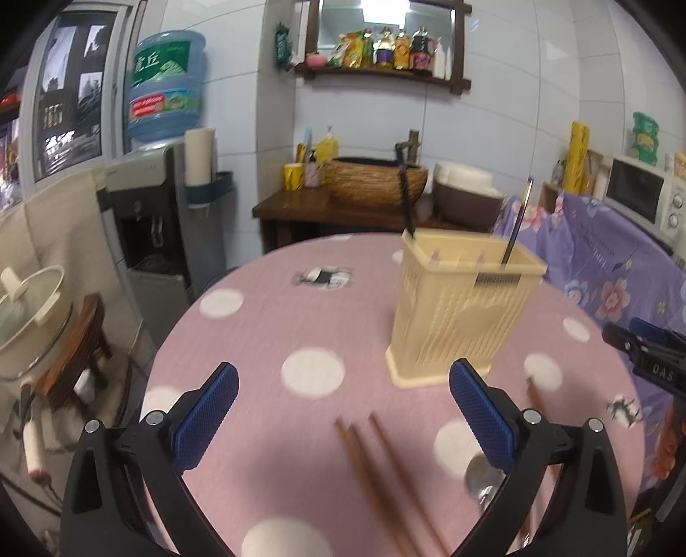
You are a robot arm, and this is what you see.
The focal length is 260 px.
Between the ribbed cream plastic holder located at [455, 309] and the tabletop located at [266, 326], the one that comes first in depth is the ribbed cream plastic holder.
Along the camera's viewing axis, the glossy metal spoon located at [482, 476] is 171mm out.
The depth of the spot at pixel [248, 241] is 969mm.
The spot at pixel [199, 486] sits 159mm from the camera.
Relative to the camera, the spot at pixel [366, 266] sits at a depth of 508mm.
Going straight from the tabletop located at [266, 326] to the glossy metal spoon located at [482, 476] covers 322mm.
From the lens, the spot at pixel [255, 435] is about 218mm away.
